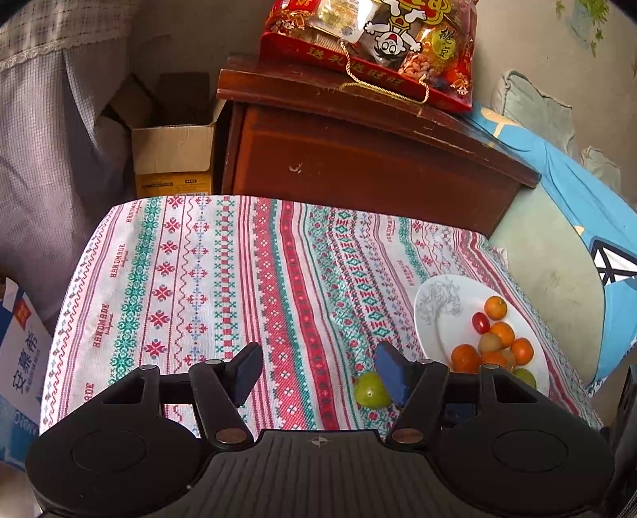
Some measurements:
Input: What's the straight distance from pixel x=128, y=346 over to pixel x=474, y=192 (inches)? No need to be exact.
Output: Approx. 18 inches.
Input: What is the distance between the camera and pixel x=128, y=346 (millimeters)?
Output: Approx. 186 millimeters.
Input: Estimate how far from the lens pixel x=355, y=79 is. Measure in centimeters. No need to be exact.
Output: Approx. 40 centimeters.
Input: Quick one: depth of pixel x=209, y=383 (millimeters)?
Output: Approx. 83 millimeters.
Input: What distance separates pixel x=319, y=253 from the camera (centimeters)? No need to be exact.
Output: Approx. 33 centimeters.
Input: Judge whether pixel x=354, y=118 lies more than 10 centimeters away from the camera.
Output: Yes.
